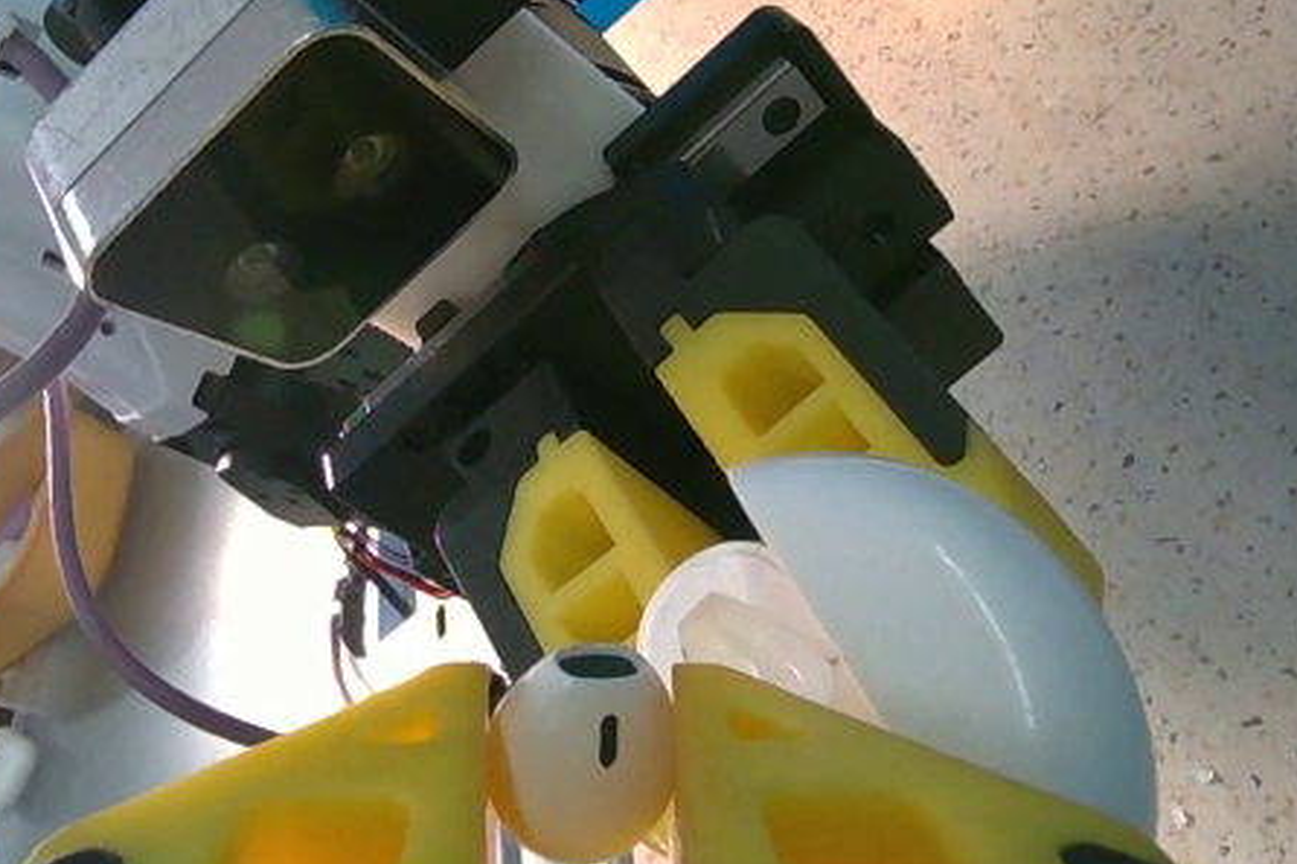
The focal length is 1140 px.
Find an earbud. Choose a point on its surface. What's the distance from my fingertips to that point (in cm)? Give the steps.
Where the fingertips would meet: at (585, 728), depth ≈ 9.3 cm
Earbud: at (585, 746), depth ≈ 8.4 cm
Ahead = object depth - fingertip depth = 8.4 - 9.3 = -0.9 cm
Right of the fingertips ≈ 0.0 cm
Down from the fingertips ≈ -0.2 cm
Distance = √(ahead² + right² + down²) = √((-0.9)² + 0.0² + (-0.2)²) = 0.9 cm
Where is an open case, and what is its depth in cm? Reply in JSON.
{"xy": [946, 615], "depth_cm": 8.6}
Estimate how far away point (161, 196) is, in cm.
11.6
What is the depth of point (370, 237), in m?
0.14
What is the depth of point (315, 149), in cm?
12.3
